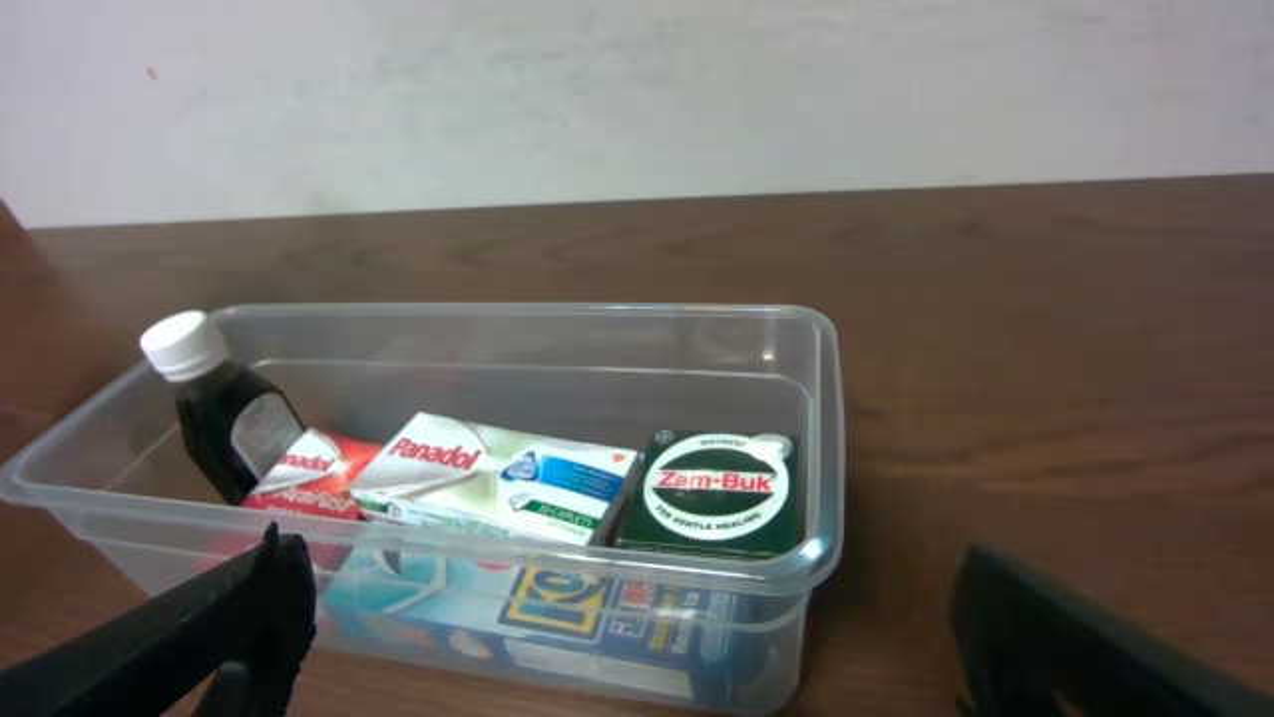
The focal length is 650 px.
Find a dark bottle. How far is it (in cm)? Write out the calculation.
Pixel: (241, 425)
Opposite edges: (157, 325), (269, 467)
Span in the image = sqrt((269 - 157)^2 + (467 - 325)^2) = 181 px
True span: about 8.4 cm
Depth = focal length * true span / span in the image = 650 * 8.4 / 181 = 30.2 cm
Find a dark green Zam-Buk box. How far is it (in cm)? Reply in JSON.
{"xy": [713, 508], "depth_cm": 24.0}
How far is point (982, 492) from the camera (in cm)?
29.5
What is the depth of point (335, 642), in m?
0.272
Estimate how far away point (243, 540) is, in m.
0.231
